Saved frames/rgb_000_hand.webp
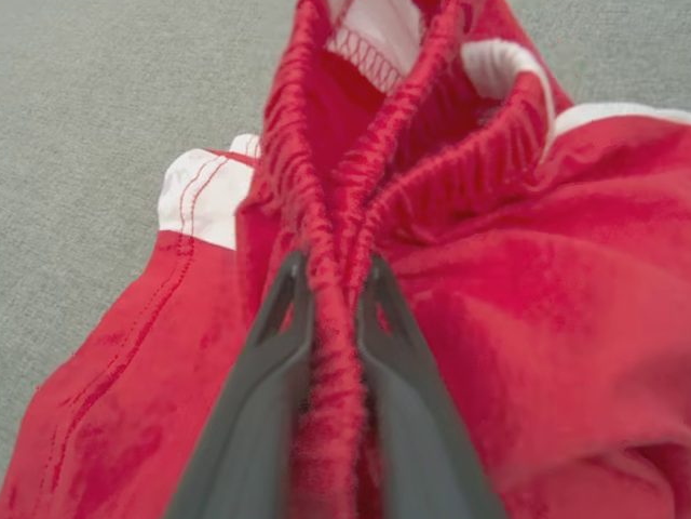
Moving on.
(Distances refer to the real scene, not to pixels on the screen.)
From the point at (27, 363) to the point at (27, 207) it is 3.6 inches.
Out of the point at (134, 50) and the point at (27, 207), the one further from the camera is the point at (134, 50).
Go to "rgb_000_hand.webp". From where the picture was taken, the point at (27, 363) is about 8.6 inches away.
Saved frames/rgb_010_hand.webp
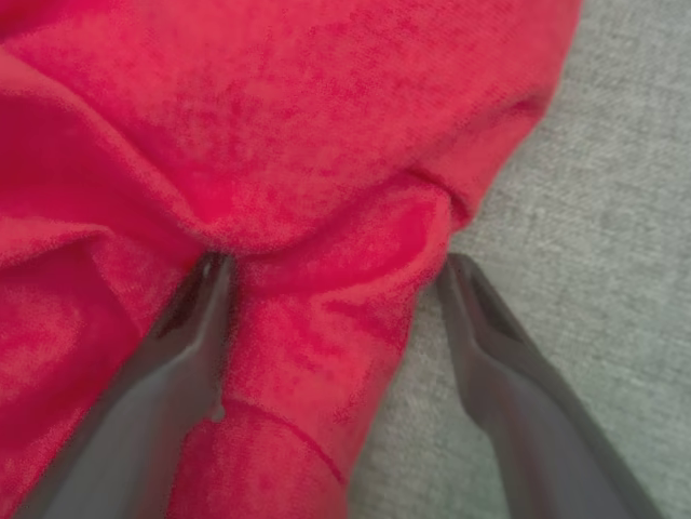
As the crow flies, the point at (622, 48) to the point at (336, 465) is 3.7 inches.
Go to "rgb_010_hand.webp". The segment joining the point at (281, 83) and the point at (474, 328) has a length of 2.1 inches.
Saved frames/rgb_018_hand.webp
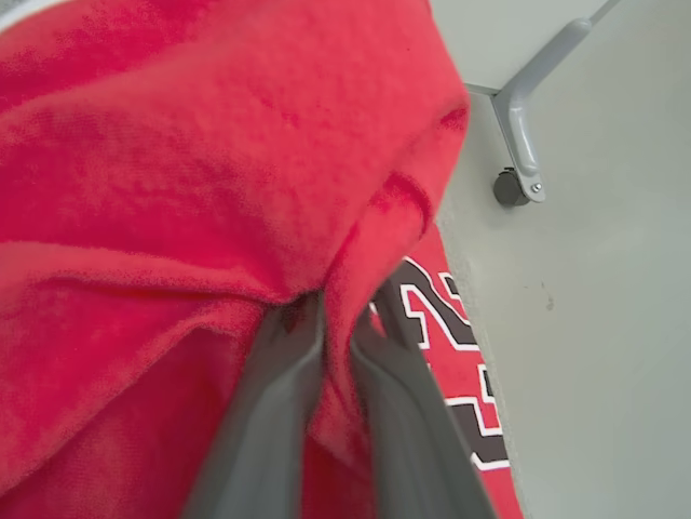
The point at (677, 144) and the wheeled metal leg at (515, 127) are 22.1 inches apart.
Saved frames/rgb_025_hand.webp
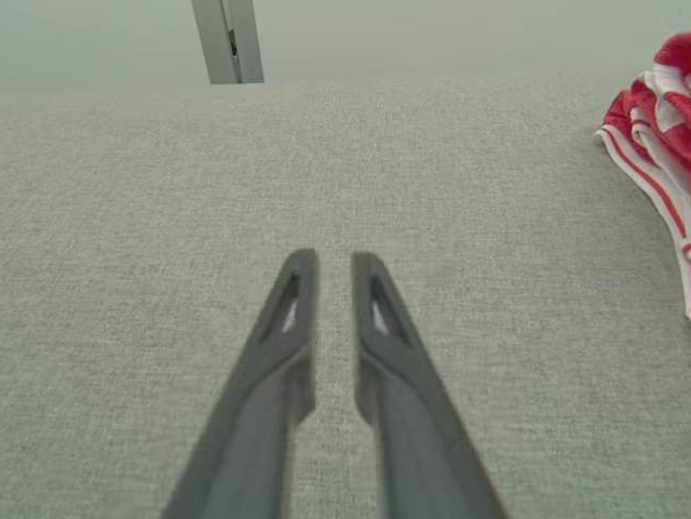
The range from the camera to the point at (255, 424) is 2.7 inches.
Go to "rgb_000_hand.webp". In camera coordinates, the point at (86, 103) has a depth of 11.8 inches.
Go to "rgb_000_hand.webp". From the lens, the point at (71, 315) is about 8.8 inches away.
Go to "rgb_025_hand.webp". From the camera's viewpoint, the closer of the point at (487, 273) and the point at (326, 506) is the point at (326, 506).
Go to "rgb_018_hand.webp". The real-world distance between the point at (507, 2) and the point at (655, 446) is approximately 25.7 inches.
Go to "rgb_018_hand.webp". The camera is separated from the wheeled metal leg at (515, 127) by 33.5 inches.
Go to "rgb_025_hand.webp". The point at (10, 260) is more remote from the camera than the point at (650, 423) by 2.6 inches.
